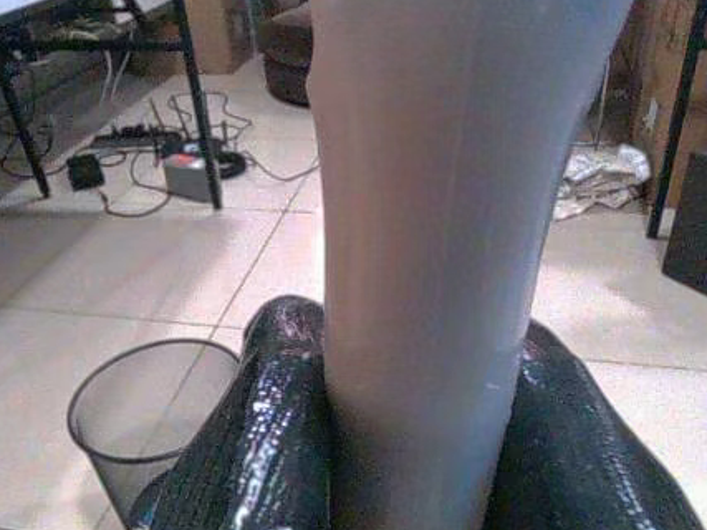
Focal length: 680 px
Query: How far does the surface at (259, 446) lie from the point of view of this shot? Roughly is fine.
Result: Somewhere near 6 centimetres.
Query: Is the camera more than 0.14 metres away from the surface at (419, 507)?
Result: no
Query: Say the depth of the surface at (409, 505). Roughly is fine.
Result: 7 centimetres.
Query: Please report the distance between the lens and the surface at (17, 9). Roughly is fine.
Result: Somewhere near 96 centimetres.
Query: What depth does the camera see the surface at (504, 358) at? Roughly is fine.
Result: It's 6 centimetres away.
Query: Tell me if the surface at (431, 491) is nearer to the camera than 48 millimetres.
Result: no
